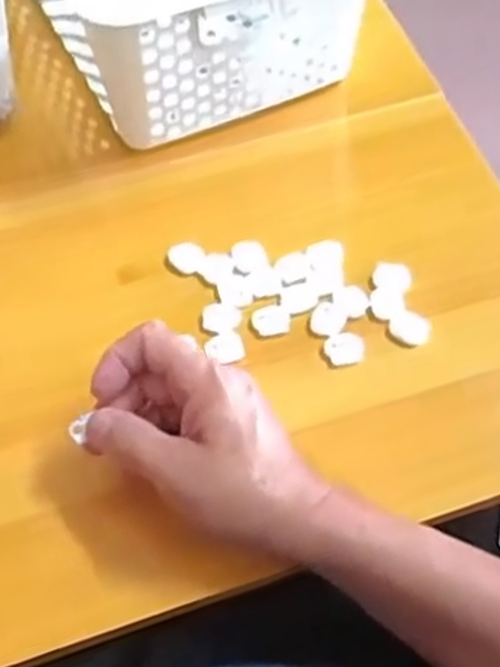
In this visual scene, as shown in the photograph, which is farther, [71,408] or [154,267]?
[154,267]

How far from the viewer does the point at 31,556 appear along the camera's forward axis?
1.462 ft

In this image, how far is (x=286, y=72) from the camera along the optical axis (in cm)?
60.0

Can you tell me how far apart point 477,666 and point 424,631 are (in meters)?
0.028

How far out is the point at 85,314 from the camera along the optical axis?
0.535m

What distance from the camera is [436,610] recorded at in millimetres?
376

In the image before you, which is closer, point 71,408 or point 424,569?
point 424,569

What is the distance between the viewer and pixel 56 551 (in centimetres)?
44.8

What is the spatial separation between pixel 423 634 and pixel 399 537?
0.155ft

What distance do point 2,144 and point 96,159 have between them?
0.203 feet

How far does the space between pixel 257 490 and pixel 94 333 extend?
18.0 centimetres

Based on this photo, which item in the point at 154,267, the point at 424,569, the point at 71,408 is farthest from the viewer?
the point at 154,267

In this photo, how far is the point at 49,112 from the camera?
62.5cm

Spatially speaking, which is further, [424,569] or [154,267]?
[154,267]

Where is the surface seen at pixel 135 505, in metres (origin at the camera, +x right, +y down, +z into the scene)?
(-0.062, 0.094, 0.459)

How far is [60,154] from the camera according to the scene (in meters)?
0.609

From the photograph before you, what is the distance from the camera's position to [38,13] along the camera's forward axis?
0.681 metres

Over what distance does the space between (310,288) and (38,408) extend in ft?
0.581

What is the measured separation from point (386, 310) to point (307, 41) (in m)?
0.191

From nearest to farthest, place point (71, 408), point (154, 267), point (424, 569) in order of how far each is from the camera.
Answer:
1. point (424, 569)
2. point (71, 408)
3. point (154, 267)

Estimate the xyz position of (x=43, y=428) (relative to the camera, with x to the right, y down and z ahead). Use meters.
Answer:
(-0.117, 0.055, 0.487)

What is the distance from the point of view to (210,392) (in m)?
0.410

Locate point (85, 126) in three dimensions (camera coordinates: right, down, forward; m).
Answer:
(-0.113, -0.140, 0.620)
